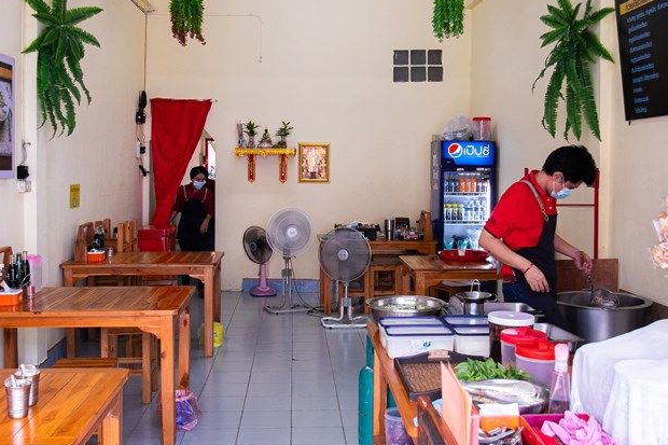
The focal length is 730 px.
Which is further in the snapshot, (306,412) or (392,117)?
(392,117)

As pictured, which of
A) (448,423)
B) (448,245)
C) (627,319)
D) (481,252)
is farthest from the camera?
(448,245)

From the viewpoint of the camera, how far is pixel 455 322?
11.1 feet

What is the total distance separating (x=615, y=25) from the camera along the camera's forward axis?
5005 mm

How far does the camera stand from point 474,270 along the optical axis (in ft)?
21.7

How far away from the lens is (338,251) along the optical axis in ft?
25.7

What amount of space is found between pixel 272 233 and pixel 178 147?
1.86 m

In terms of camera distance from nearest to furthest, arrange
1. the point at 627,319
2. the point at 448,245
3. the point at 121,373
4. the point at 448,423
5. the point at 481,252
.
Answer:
1. the point at 448,423
2. the point at 121,373
3. the point at 627,319
4. the point at 481,252
5. the point at 448,245

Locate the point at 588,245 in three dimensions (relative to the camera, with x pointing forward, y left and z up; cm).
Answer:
(575, -202, -18)

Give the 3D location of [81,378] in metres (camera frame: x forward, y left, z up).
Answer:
(3.12, 1.05, -0.64)

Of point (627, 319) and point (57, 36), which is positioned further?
point (57, 36)

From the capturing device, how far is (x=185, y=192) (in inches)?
365

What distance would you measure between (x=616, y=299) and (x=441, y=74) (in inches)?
225

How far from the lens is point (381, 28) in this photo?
31.3ft

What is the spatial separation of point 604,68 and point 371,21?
491 cm

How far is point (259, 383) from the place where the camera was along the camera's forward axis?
19.7 ft

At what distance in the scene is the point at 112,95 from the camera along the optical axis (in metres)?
7.79

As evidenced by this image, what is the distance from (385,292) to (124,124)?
3.65 metres

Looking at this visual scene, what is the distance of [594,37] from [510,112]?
2.76 meters

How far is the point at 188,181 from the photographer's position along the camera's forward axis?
31.2 ft

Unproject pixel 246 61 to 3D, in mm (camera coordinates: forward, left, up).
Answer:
(9526, 1151, 2113)

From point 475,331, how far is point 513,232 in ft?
4.79

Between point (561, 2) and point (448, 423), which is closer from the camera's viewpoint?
point (448, 423)
